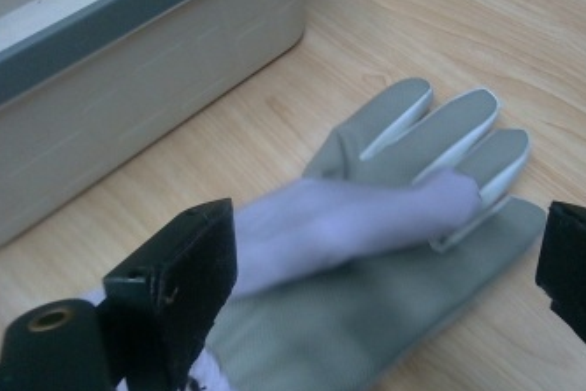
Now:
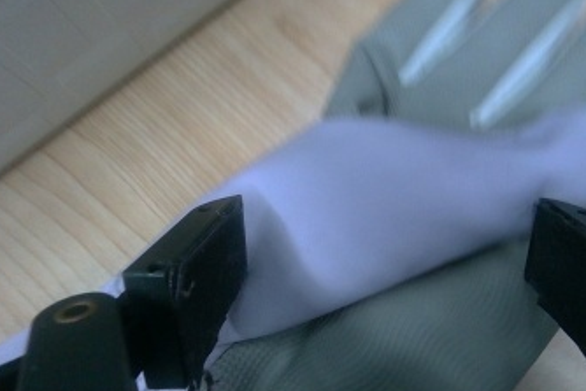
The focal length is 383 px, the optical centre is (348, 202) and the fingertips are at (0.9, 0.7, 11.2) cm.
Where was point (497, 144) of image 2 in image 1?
[409, 191]
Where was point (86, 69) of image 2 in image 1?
[137, 131]
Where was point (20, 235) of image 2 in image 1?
[83, 240]
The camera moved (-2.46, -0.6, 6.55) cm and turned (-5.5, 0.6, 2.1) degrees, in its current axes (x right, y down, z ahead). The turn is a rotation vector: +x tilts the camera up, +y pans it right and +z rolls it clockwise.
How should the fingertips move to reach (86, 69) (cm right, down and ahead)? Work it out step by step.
Match in image 1: (137, 131)
Lens distortion: small
Without the rotation = (137, 131) rotated by (5.5, -0.6, -2.1) degrees = (124, 100)
Shift in x = 124 - 86 = 38 px
Pixels from centre = 124 - 348 = -224 px
Depth = (focal length * move right - pixels from centre * move ahead) / shift = (383 * (-2.46) - (-224) * 6.55) / 38 = (-942.18 - (-1467.2)) / 38 = 525.02 / 38 = 13.8 cm
Right of the camera = (x - centre x) * depth / focal length = (86 - 348) * 13.8 / 383 = -9.4 cm
Down from the camera = (y - centre y) * depth / focal length = (69 - 202) * 13.8 / 383 = -4.8 cm
Offset = (right, down, depth) - fingertips = (-9.4, -4.8, 13.8) - (0.9, 0.7, 11.2) = (-10.3, -5.5, 2.6) cm
Between the fingers? no
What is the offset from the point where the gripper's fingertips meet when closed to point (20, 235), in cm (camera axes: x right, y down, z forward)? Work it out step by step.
Match in image 1: (83, 240)
Lens distortion: small
Without the rotation = (83, 240) rotated by (5.5, -0.6, -2.1) degrees = (80, 213)
Shift in x = 80 - 20 = 60 px
Pixels from centre = 80 - 348 = -268 px
Depth = (focal length * move right - pixels from centre * move ahead) / shift = (383 * (-2.46) - (-268) * 6.55) / 60 = (-942.18 - (-1755.4)) / 60 = 813.22 / 60 = 13.6 cm
Right of the camera: about -11.8 cm
Down from the camera: about 1.2 cm
Offset = (right, down, depth) - fingertips = (-11.8, 1.2, 13.6) - (0.9, 0.7, 11.2) = (-12.7, 0.5, 2.4) cm
Between the fingers? no
